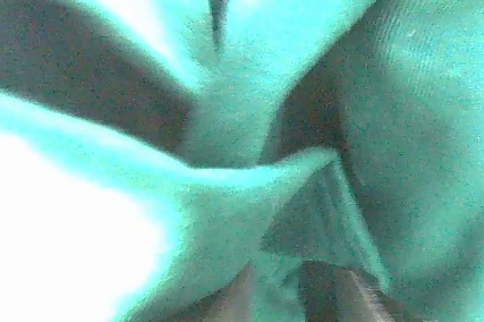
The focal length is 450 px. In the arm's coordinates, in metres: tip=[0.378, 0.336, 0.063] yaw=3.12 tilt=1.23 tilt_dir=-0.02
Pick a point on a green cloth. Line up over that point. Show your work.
Green cloth: at (331, 128)
Spot straight below the gripper: (295, 271)
Error right in the picture ≈ -0.013 m (measured in the arm's xy plane; from this camera angle, the point appears right of the landing spot)
Error up in the picture ≈ 0.046 m
Picture right, in the arm's axes = (cos(yaw), sin(yaw)) = (cos(3.12), sin(3.12)) = (-1.000, 0.022)
Picture up, in the arm's axes = (-sin(yaw), cos(yaw)) = (-0.022, -1.000)
Move = error right * picture right + error up * picture up = -0.013 * (-1.000, 0.022) + 0.046 * (-0.022, -1.000) = (0.012, -0.046) m
Target = tip + move = (0.378, 0.336) + (0.012, -0.046) = (0.390, 0.290) m
Length of the move = sqrt(0.012^2 + (-0.046)^2) = 0.048 m
Lined up before the move (within 0.02 m)? 0.048 >= 0.02, so no
